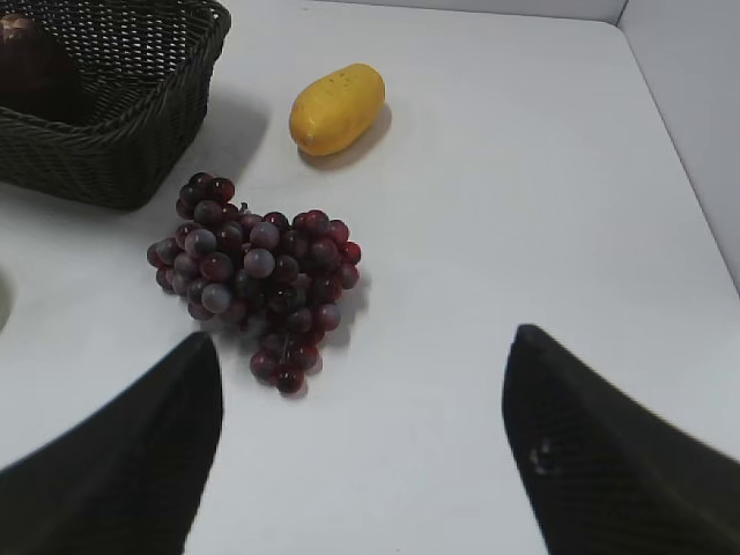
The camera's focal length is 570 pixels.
<question>Find the left/right offset of the basket located at x=127, y=162 relative to the tips of the gripper. [inches]
If it isn't there, say "not visible".</question>
<answer>7 inches to the left</answer>
